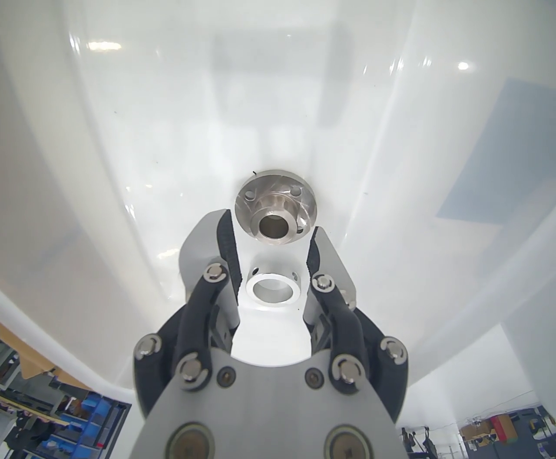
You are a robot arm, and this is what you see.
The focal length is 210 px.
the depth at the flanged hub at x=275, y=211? 12.3 centimeters.
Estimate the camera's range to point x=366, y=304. 21.4 centimeters.
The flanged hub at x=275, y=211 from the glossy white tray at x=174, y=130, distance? 7.9 centimeters.
